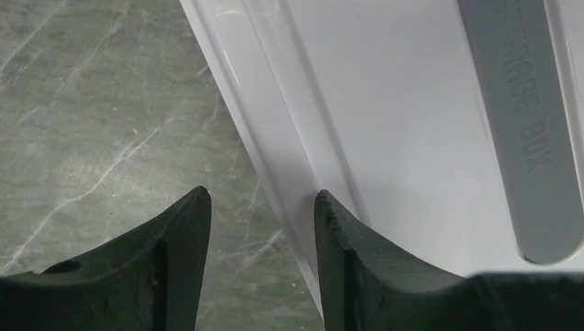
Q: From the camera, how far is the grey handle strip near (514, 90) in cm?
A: 15.5 centimeters
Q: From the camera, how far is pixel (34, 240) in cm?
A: 30.7 centimeters
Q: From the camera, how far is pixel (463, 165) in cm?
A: 16.1 centimeters
